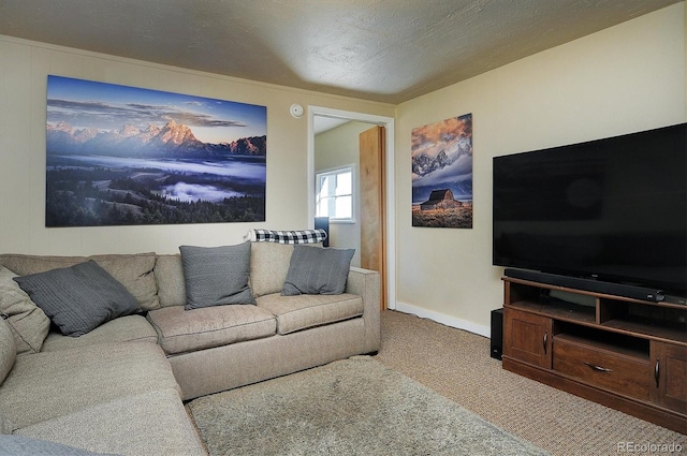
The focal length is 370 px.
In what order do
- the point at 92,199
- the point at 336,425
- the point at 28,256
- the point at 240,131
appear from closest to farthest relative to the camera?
1. the point at 336,425
2. the point at 28,256
3. the point at 92,199
4. the point at 240,131

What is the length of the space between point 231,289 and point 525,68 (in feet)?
9.63

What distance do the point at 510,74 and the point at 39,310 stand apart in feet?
12.2

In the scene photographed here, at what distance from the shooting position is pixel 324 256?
3129 millimetres

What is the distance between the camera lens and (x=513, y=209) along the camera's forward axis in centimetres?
285

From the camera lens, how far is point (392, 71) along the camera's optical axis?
3.36 metres

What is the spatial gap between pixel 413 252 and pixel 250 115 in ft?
7.43

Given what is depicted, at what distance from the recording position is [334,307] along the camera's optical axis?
9.14 feet

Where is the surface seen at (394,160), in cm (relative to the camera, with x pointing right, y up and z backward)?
(61, 81, -446)

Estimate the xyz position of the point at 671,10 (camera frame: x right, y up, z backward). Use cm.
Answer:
(200, 133, -228)

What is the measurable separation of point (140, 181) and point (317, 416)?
2.33 m

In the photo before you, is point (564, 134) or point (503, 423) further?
point (564, 134)

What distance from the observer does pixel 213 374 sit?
2330mm

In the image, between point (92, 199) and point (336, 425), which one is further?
point (92, 199)

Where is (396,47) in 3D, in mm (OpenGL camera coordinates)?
(404, 1372, -2852)

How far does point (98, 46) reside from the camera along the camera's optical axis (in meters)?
2.82

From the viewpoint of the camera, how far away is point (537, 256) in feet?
8.84

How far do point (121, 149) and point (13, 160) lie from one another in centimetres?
68

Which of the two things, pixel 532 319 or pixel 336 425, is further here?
pixel 532 319

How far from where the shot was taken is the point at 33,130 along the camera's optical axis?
275 centimetres

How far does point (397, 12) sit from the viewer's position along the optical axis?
235 centimetres

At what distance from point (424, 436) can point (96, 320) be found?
1918 mm

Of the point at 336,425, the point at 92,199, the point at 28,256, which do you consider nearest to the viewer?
the point at 336,425
